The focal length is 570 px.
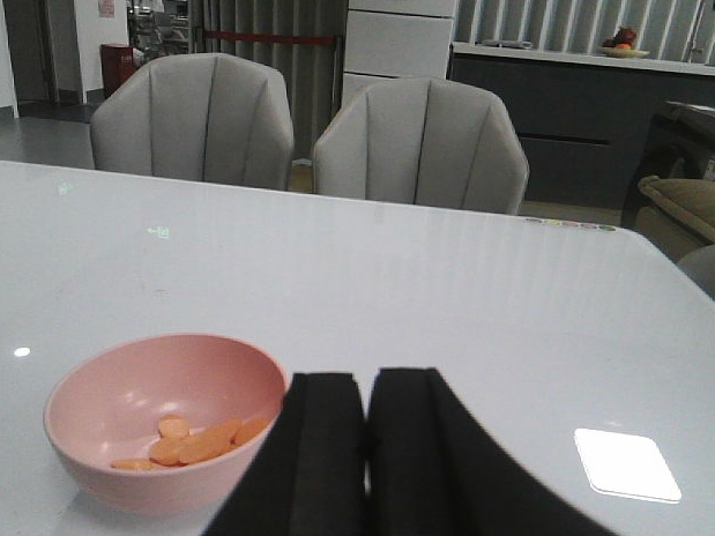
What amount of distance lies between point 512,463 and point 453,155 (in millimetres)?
1281

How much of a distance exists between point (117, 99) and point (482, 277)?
1.04 metres

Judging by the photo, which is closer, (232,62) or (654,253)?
(654,253)

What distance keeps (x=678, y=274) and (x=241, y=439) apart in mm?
619

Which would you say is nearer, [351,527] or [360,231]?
[351,527]

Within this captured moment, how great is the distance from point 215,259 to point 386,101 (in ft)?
2.62

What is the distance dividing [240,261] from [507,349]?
31.7 centimetres

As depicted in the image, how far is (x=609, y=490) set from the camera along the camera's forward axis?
377 millimetres

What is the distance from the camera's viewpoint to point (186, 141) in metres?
1.41

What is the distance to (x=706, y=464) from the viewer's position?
0.41 m

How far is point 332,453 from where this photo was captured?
90 millimetres

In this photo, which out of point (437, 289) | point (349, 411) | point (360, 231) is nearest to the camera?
point (349, 411)

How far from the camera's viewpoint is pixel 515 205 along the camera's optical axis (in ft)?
4.04

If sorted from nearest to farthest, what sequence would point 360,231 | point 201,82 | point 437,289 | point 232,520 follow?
point 232,520 < point 437,289 < point 360,231 < point 201,82

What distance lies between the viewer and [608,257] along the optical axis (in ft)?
2.54

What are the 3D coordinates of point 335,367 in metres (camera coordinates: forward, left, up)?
(0.479, 0.018, -0.084)

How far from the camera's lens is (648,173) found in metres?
2.00

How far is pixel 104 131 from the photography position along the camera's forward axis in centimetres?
131.3

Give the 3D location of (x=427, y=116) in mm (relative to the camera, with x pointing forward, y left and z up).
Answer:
(1341, -166, 359)

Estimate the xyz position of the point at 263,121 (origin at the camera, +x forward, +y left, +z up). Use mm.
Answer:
(1327, 219, 342)

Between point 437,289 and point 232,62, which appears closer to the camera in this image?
point 437,289

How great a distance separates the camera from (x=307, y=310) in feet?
1.86

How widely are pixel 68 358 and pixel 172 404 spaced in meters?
0.12
